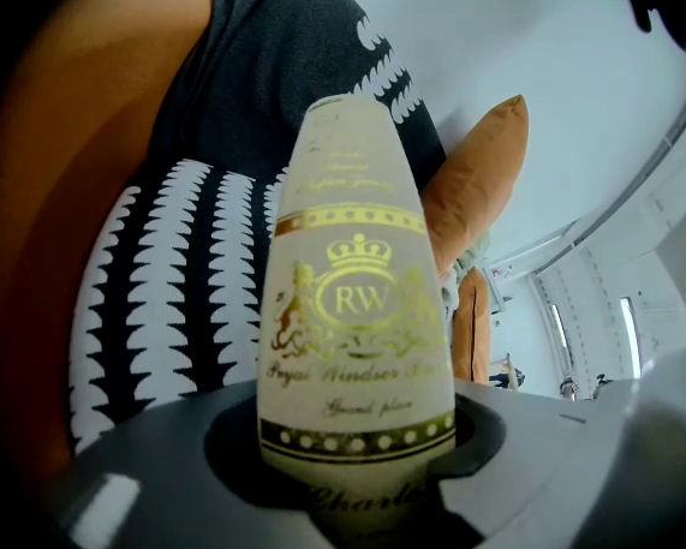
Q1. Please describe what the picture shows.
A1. A wide-angle close view shows a pale tapered object with gold lettering and a crest in front of the gripper, with patterned fabric and orange cushions behind it in a bright room.

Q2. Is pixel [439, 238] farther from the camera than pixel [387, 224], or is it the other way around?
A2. pixel [439, 238]

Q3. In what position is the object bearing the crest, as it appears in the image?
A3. Upright, with its narrower end at the top.

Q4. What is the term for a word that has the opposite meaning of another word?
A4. An antonym.

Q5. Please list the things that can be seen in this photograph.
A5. A pale tapered object with gold decoration, a black and white patterned cushion or fabric, and orange cushions are visible.

